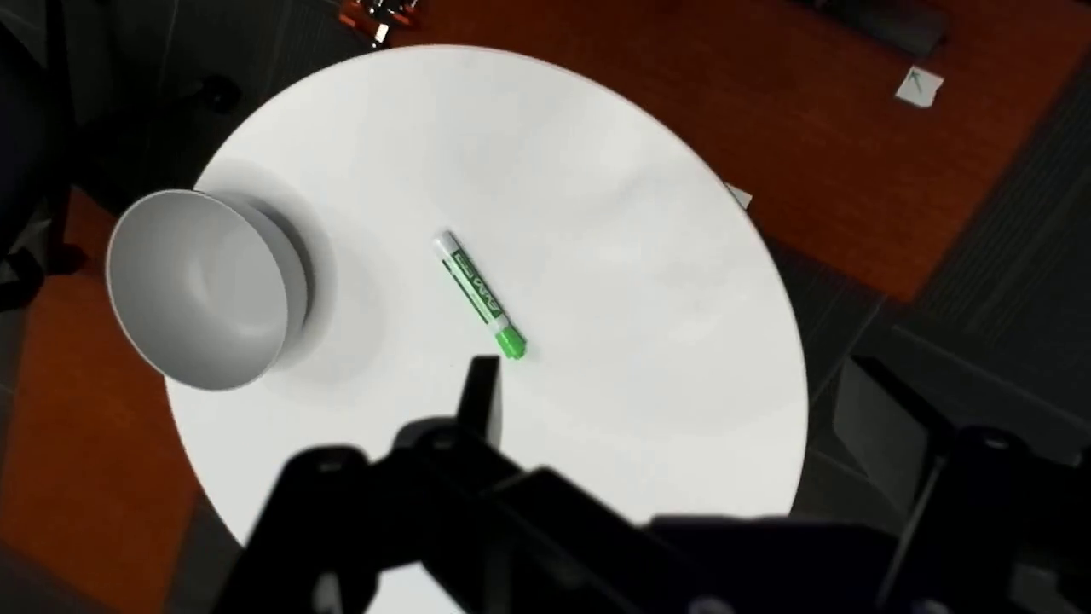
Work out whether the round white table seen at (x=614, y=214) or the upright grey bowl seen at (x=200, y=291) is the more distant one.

I'd go with the upright grey bowl.

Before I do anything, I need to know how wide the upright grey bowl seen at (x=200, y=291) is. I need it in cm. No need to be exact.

Around 18 centimetres, I'd say.

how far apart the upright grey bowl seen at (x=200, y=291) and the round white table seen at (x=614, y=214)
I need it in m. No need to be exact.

Straight line: 0.40 metres.

